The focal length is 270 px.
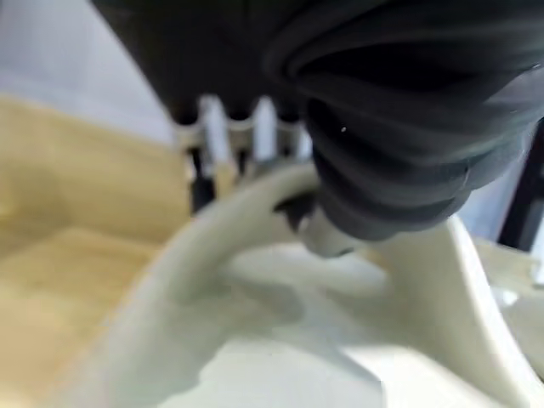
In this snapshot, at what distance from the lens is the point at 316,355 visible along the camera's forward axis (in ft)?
0.499

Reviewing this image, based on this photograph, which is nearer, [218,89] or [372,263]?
[218,89]

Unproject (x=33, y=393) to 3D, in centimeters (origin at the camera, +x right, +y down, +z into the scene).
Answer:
(-13.7, 9.8, 14.7)

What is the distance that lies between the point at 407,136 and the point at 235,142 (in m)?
0.089

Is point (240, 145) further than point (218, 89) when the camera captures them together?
Yes

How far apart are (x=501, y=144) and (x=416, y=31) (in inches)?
1.44

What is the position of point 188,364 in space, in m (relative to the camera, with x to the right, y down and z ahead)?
(-0.045, 0.072, 0.133)

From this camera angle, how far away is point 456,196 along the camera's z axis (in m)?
0.080

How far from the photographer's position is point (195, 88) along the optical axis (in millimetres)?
91

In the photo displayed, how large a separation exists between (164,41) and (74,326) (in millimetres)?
205

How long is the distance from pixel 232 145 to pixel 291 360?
4.75 inches

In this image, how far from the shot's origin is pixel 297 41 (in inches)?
2.42

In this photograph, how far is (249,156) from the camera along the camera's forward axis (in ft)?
0.499

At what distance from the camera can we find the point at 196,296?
0.162 m

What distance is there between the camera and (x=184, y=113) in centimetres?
10.5

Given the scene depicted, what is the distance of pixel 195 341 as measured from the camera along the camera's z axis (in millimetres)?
143

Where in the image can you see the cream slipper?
(340, 341)
